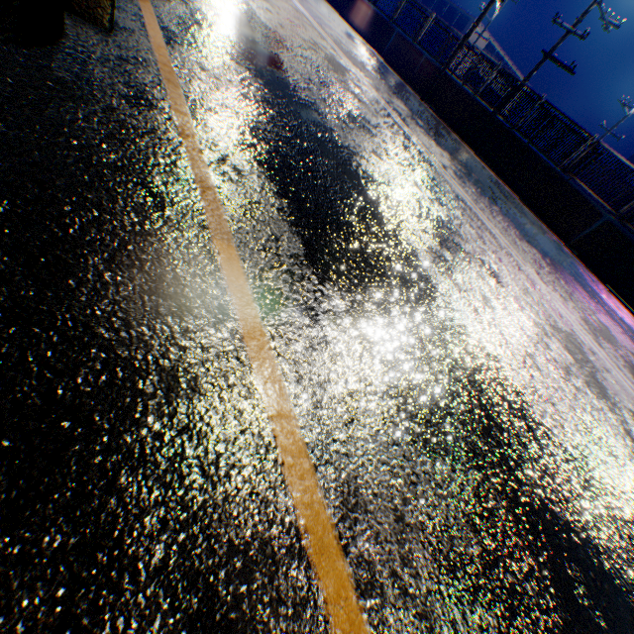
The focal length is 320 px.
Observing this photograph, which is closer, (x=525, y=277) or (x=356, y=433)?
(x=356, y=433)

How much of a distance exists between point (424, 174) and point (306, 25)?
7184 millimetres

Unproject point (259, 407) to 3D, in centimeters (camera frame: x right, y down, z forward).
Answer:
(-25, 39, 135)

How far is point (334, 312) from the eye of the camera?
2012 millimetres

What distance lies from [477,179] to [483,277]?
6.68 metres

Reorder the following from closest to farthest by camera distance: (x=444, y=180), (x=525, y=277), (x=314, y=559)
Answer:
(x=314, y=559)
(x=525, y=277)
(x=444, y=180)

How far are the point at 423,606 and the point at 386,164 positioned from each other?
499 cm

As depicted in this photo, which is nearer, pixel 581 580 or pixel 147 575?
pixel 147 575

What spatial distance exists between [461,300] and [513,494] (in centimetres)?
183

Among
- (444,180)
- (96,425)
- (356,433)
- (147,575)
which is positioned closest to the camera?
(147,575)

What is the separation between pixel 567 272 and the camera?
25.6 feet

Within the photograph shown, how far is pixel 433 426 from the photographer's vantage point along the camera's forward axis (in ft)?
6.15

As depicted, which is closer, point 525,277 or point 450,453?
point 450,453

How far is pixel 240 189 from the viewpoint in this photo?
7.45ft

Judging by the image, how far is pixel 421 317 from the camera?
2.58 meters

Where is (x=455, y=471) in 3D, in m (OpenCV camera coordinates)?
(0.76, 0.85, 1.75)

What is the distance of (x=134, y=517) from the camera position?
0.94 metres

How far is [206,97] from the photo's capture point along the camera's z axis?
9.40 feet

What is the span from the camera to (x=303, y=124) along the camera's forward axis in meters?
3.86

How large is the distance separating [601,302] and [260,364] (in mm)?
9854

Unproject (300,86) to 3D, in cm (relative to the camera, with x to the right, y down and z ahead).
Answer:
(-25, -351, 482)

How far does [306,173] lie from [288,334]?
6.54 feet

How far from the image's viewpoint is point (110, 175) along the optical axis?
1687mm
